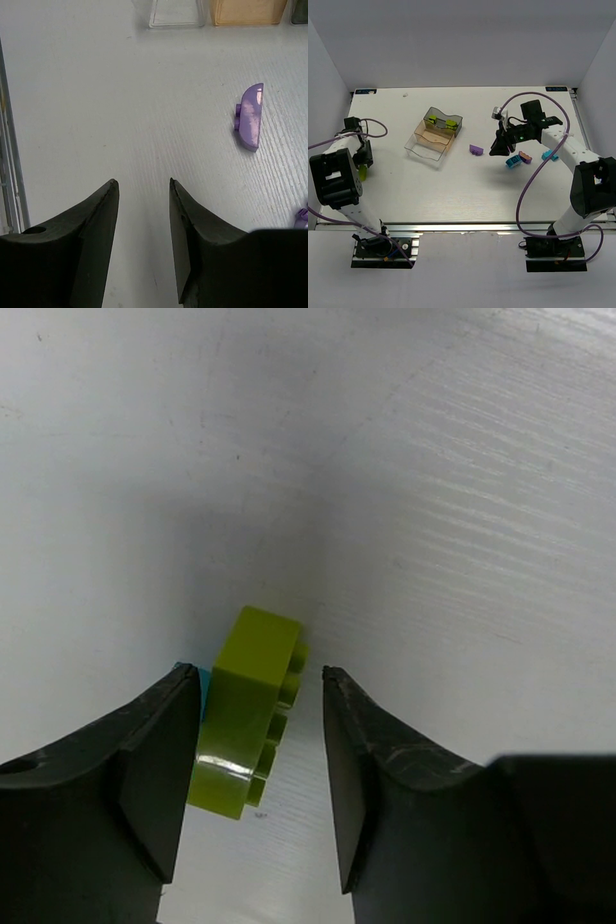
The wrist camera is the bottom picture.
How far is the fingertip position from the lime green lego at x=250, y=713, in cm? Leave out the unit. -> 1.3
